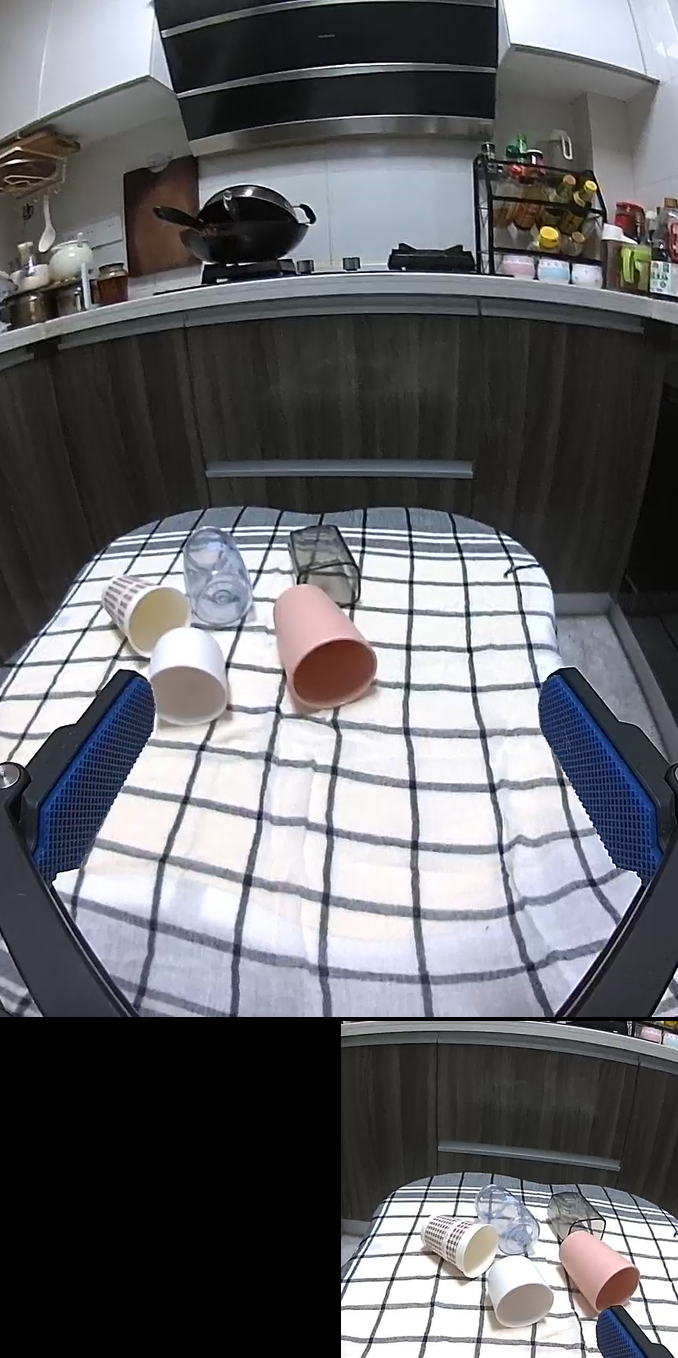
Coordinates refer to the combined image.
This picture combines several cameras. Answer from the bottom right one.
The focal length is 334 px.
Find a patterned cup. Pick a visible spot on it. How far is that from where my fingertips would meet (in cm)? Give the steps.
Where the fingertips would meet: pixel (459, 1301), depth ≈ 13.1 cm
Patterned cup: pixel (459, 1245), depth ≈ 41.5 cm
Ahead = object depth − fingertip depth = 41.5 − 13.1 = 28.4 cm
Right of the fingertips ≈ -0.1 cm
Down from the fingertips ≈ 0.3 cm
Straight-line distance = √(ahead² + right² + down²) = √(28.4² + (-0.1)² + 0.3²) = 28.4 cm
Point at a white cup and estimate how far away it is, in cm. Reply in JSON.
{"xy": [519, 1299], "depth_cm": 34.8}
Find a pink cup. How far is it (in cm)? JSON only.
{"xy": [599, 1272], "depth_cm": 36.7}
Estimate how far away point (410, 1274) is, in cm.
44.2
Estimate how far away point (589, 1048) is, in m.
0.80
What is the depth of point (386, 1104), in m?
1.00
